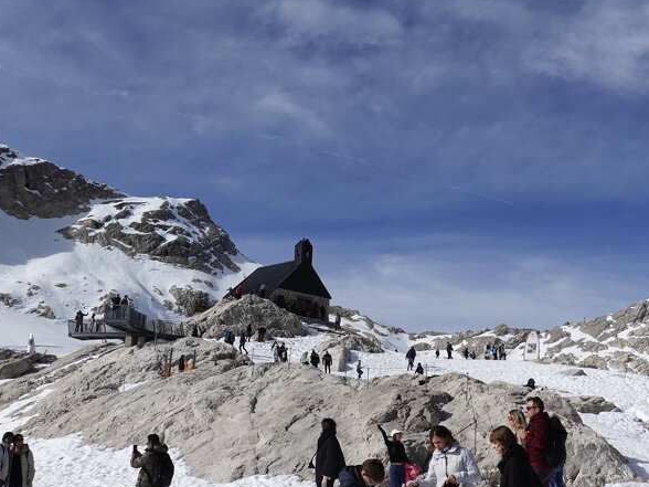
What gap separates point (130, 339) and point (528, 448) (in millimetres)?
49073

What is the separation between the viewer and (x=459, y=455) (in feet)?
30.8

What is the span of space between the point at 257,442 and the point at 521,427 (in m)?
14.9

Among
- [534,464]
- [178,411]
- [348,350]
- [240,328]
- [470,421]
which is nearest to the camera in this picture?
[534,464]

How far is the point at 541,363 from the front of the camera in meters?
59.2

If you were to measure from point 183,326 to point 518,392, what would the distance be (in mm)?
42869

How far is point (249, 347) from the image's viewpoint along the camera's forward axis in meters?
56.8

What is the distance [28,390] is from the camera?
150 ft

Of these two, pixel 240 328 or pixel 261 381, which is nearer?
pixel 261 381

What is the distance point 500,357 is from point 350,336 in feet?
49.0

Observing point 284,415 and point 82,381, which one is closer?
point 284,415

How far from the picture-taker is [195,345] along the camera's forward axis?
45.3 meters

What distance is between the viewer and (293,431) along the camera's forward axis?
2668cm

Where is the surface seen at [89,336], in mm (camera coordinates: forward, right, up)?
(60756, -18556, -7331)

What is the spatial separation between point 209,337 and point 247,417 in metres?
34.6

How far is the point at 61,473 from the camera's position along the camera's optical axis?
27.5m

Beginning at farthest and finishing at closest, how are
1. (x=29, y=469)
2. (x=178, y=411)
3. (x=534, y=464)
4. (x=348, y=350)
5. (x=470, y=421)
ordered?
(x=348, y=350), (x=178, y=411), (x=470, y=421), (x=29, y=469), (x=534, y=464)

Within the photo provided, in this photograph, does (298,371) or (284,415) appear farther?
(298,371)

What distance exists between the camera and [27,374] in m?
55.2

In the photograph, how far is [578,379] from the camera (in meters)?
48.6

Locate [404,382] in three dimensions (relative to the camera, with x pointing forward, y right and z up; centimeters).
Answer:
(2821, 293, -509)

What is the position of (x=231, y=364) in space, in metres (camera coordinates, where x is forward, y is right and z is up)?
(39.83, -4.83, -6.28)

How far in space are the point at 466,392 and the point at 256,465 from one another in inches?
311
